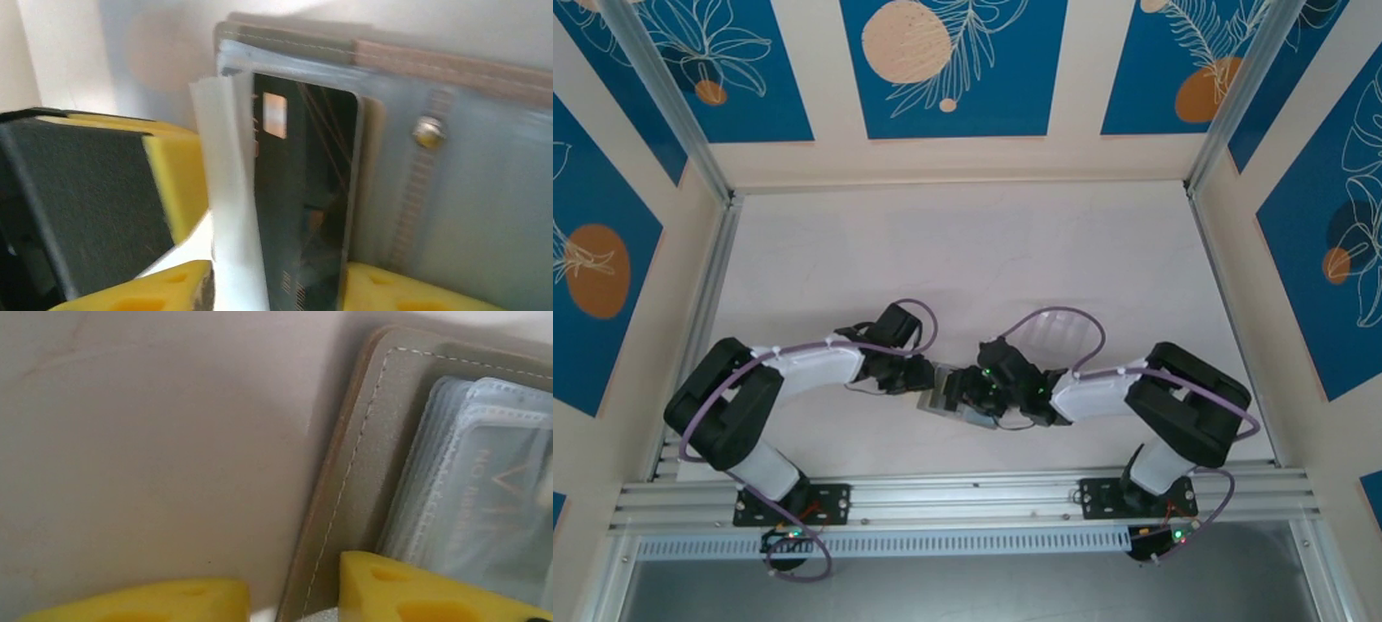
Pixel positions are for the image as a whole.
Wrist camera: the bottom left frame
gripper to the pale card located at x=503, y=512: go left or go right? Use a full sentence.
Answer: In the photo, the pale card located at x=503, y=512 is found to the right of the gripper.
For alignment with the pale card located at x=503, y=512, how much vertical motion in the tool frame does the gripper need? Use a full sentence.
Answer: Relative to where the jaws point in the wrist view, the pale card located at x=503, y=512 is 0.4 cm up.
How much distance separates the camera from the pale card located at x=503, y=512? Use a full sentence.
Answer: From where the picture was taken, the pale card located at x=503, y=512 is about 10.3 cm away.
